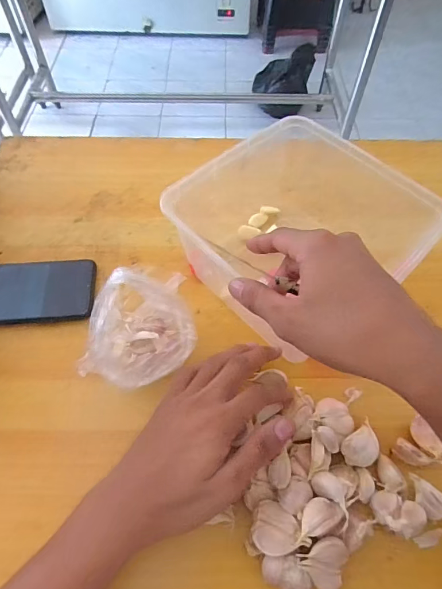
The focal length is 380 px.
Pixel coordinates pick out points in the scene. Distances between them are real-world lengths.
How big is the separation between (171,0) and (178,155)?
2.03m

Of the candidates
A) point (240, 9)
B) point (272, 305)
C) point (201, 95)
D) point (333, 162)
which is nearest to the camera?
point (272, 305)

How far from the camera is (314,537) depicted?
27.8 centimetres

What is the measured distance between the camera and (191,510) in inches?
10.04

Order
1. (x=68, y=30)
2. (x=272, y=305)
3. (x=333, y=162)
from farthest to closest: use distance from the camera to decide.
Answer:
(x=68, y=30)
(x=333, y=162)
(x=272, y=305)

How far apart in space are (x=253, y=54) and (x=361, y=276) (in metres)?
2.20

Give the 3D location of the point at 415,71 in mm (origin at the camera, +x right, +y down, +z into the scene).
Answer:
(1040, -1194, 2057)

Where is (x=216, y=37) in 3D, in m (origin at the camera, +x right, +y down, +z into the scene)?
(-0.027, -1.440, 2.154)

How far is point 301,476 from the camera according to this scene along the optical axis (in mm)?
297

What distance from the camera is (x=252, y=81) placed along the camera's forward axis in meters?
1.82

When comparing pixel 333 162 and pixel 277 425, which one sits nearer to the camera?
pixel 277 425

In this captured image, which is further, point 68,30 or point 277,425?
point 68,30

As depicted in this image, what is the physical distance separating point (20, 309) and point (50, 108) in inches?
69.09

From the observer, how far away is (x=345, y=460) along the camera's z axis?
31.3 centimetres

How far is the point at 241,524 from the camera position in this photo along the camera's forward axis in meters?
0.30

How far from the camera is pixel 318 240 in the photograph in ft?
0.78

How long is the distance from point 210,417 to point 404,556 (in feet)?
0.59

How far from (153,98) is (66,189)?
60.56 inches

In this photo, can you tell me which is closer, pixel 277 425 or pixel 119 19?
pixel 277 425

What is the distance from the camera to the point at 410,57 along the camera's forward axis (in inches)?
84.32

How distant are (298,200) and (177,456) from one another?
34.4 centimetres

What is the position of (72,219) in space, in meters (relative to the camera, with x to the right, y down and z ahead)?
(-0.180, -0.092, 0.466)

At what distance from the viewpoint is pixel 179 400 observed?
1.012ft
